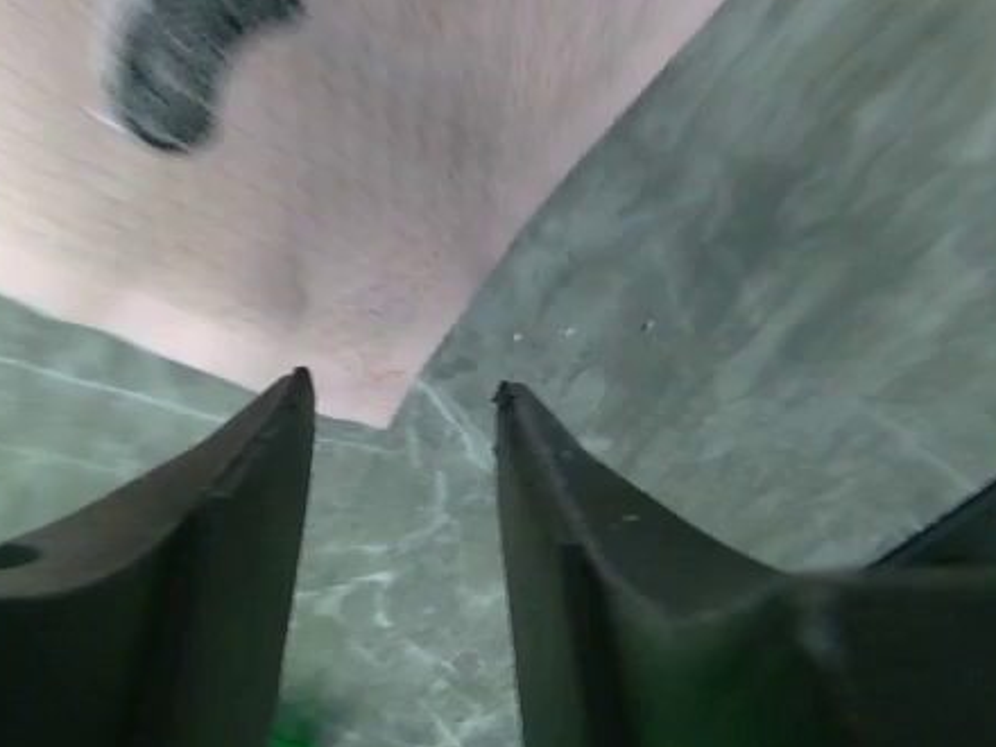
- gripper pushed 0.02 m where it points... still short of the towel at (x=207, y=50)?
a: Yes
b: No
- a
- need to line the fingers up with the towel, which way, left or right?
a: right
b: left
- b
